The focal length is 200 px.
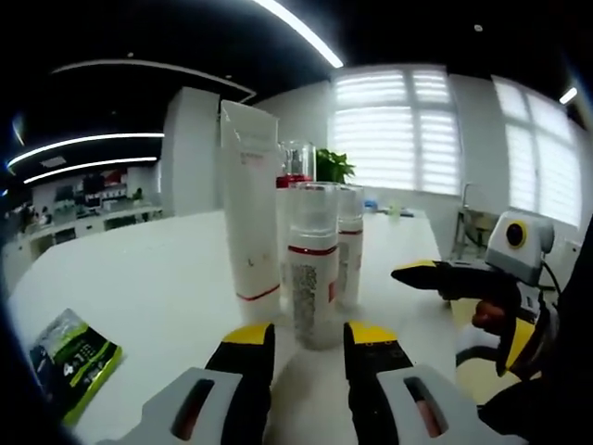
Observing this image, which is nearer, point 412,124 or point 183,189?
point 412,124

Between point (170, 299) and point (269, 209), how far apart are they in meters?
0.171

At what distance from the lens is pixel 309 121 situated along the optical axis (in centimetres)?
244.8

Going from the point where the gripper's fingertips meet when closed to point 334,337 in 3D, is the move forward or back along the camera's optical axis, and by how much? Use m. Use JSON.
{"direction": "forward", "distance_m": 0.026}

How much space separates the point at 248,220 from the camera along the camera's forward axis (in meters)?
0.139

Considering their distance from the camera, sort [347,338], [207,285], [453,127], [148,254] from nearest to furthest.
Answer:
[347,338]
[207,285]
[148,254]
[453,127]

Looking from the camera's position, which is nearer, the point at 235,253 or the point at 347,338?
the point at 347,338

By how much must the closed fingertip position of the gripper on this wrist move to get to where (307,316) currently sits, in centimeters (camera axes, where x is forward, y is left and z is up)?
(0.6, -0.4, -0.8)

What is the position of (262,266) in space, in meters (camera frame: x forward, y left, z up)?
(0.150, 0.034, -0.025)

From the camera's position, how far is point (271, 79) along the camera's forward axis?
7.899ft

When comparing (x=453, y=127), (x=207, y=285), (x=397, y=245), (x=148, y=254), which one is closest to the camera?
(x=207, y=285)

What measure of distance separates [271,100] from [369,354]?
3.531 metres

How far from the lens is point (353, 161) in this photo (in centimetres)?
226.9

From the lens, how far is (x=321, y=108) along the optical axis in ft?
7.612

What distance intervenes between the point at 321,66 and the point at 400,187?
2059 mm

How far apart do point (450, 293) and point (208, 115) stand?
3.257 m

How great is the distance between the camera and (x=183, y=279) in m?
0.242

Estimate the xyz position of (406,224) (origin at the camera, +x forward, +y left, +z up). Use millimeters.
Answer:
(707, -399, 38)

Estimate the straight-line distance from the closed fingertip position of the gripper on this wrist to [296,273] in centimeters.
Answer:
2.5

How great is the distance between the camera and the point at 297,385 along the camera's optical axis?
0.336 feet

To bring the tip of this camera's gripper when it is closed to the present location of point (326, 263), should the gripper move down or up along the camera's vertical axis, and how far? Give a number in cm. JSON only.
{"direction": "up", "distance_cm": 3.2}

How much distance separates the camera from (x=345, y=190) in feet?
0.528

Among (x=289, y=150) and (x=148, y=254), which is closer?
(x=289, y=150)

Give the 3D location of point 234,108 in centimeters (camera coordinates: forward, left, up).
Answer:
(11.3, 5.1, 9.1)

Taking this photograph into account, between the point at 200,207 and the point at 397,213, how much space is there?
2574 millimetres

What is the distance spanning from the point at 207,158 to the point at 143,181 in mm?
3323

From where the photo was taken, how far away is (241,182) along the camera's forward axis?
5.12 inches
